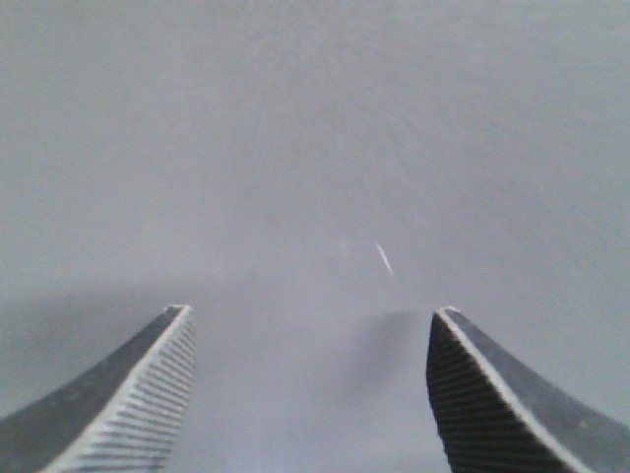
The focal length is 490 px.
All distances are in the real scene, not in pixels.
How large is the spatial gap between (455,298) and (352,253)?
33 millimetres

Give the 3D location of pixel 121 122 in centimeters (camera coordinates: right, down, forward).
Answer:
(-5.5, -2.8, 13.8)

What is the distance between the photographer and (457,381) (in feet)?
0.331

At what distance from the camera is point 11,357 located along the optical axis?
0.518ft

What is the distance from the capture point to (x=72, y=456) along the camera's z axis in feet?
0.201

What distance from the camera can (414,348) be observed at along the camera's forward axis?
0.152 meters

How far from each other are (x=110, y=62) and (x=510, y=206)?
4.66 inches

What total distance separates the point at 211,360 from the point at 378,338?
0.176 feet

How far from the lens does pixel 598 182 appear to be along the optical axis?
0.137 m

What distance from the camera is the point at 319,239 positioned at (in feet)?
0.475

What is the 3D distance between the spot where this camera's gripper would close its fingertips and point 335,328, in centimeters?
3.3

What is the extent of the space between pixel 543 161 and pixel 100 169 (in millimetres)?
126

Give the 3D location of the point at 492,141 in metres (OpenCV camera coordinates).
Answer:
(0.049, -0.022, 0.135)

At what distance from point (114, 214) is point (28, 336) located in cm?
5.1

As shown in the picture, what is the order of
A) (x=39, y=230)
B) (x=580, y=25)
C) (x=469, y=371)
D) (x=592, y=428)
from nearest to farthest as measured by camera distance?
(x=592, y=428)
(x=469, y=371)
(x=580, y=25)
(x=39, y=230)

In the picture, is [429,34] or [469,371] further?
[429,34]

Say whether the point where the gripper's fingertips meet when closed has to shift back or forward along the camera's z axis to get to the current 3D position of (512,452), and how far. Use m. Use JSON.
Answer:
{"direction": "back", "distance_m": 0.044}

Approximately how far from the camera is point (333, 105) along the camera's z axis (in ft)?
0.439

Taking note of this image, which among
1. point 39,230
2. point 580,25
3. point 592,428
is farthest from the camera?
point 39,230

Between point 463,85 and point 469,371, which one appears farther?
point 463,85

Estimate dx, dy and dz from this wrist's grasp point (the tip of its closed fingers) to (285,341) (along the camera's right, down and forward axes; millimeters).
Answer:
(-9, 8, 35)

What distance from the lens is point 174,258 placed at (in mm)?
149

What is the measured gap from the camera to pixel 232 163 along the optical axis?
14.0cm

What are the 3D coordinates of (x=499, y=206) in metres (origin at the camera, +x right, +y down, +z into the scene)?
(0.053, -0.005, 0.140)

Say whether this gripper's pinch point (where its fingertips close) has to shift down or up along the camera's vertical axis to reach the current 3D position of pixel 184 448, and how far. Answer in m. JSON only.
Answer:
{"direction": "down", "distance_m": 0.077}
